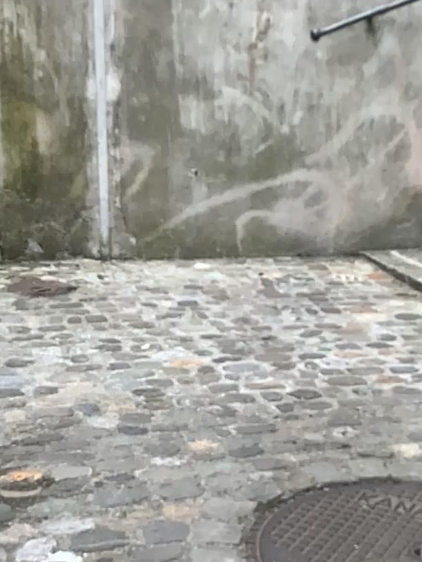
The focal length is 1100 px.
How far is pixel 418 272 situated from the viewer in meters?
4.36

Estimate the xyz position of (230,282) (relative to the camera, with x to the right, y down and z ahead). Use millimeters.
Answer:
(79, 7, 4312)

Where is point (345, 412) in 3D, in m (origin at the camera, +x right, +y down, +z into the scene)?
(0.36, 0.36, 2.97)

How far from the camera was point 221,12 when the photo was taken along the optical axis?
4708 millimetres

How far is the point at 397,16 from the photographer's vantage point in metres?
4.84

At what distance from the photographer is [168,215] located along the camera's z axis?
15.6ft

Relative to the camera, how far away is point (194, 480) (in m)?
2.53

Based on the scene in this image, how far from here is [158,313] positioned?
3.85 meters

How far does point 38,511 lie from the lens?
2.37m

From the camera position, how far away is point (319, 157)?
15.9 feet

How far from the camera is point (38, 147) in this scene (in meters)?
4.61

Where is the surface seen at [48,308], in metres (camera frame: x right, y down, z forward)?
(-0.57, 0.10, 3.87)
